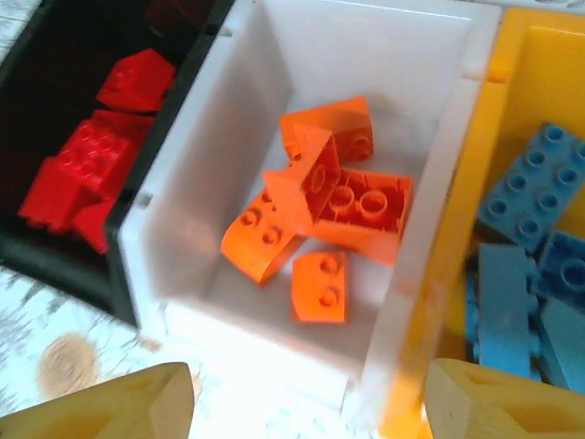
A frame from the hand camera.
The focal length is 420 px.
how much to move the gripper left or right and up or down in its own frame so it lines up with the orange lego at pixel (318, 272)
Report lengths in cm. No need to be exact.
It's 1 cm right and 3 cm down.

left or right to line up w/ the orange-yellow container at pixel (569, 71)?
Right, judging by the image.

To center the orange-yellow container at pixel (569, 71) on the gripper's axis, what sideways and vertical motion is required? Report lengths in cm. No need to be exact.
It's 11 cm right and 6 cm up.

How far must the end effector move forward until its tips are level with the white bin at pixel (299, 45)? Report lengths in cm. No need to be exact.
16 cm.

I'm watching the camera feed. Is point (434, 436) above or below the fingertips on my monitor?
In the camera image, point (434, 436) is below the fingertips.

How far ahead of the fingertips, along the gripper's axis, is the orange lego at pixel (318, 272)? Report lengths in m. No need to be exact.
0.10 m from the fingertips.

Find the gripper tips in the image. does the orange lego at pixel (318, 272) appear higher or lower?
The orange lego at pixel (318, 272) is higher in the image.

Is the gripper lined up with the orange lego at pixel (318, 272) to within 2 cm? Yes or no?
No

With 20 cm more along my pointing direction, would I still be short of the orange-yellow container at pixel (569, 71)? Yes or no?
No

